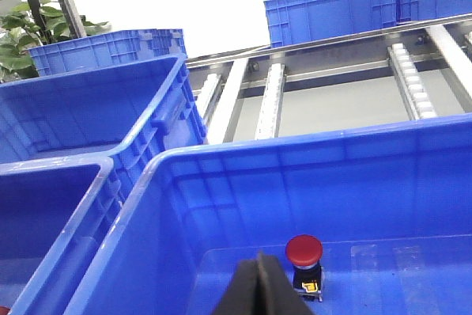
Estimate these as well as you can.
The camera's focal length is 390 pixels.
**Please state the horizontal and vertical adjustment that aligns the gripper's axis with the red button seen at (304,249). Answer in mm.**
51 mm right, 137 mm down

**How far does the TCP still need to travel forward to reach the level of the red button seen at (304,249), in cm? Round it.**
25 cm

